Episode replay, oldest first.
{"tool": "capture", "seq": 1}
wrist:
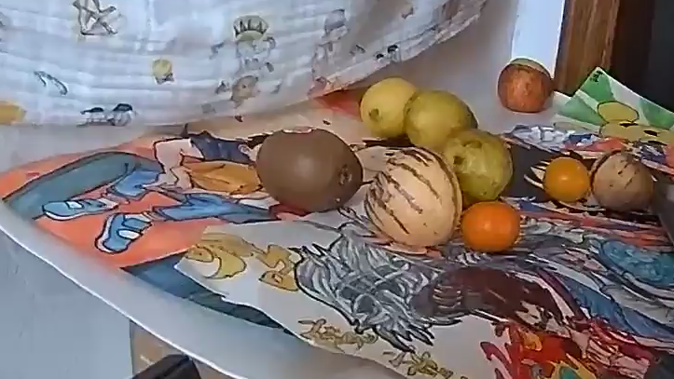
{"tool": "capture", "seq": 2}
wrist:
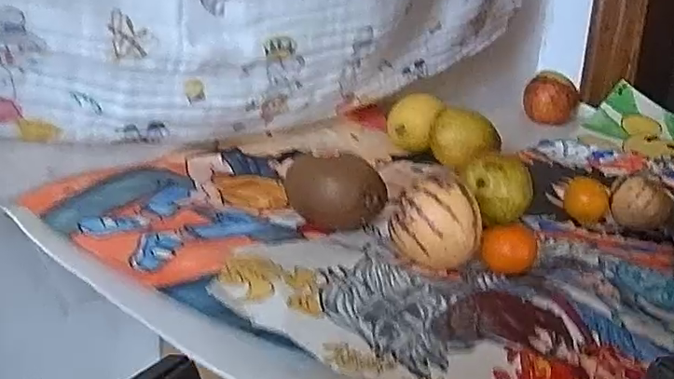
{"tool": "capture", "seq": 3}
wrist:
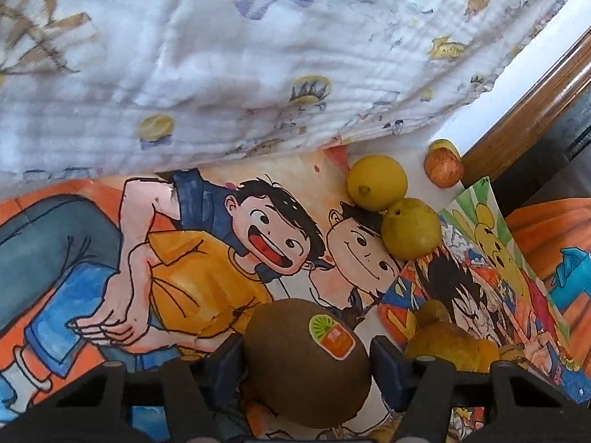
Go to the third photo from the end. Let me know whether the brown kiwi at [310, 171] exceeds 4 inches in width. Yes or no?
no
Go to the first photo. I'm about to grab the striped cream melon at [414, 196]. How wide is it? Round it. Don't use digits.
two inches
